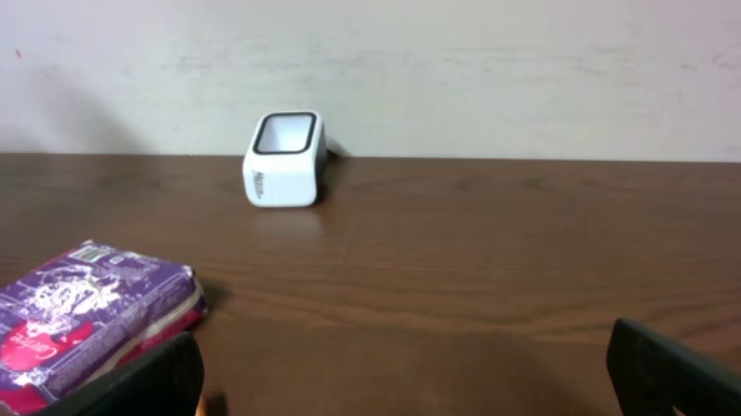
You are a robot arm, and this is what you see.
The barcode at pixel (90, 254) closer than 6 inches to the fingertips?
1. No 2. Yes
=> 1
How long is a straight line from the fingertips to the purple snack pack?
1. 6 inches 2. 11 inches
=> 2
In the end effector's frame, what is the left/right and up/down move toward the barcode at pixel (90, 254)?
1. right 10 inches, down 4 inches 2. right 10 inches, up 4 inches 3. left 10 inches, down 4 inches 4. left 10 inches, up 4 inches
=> 3
